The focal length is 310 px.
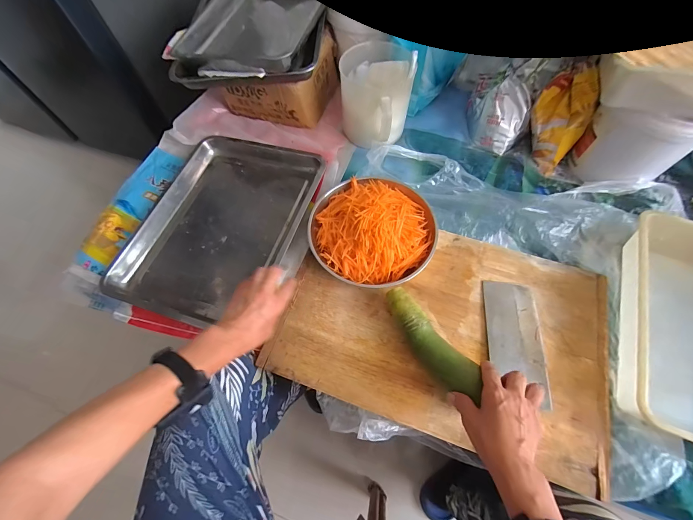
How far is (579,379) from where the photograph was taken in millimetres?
509

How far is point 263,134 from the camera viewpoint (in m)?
0.778

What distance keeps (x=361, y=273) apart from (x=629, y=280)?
0.507m

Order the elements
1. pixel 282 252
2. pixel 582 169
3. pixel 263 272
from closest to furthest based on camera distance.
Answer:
pixel 263 272
pixel 282 252
pixel 582 169

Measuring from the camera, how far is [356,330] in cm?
55.7

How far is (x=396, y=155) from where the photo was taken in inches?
27.84

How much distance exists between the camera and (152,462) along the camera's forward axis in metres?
0.390

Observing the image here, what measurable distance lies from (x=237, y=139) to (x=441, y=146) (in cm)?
50.1

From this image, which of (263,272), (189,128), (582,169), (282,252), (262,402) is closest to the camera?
(263,272)

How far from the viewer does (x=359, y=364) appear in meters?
0.523

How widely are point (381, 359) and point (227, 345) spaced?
259mm

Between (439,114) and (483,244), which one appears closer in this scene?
(483,244)

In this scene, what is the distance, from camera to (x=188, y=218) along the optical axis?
0.710m

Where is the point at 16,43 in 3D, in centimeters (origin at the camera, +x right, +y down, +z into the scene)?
(-112.4, -73.7, 105.5)

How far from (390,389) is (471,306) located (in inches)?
8.28

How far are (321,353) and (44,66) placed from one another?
59.66 inches

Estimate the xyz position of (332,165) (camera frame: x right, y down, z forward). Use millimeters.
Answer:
(-33, -221, 721)

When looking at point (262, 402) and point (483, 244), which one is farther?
point (483, 244)

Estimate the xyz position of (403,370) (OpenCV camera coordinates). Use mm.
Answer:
(97, 188, 526)

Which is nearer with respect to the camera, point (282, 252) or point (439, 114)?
point (282, 252)

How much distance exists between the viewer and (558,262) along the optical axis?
60.9 cm

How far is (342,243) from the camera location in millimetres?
572

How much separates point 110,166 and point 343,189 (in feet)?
4.687
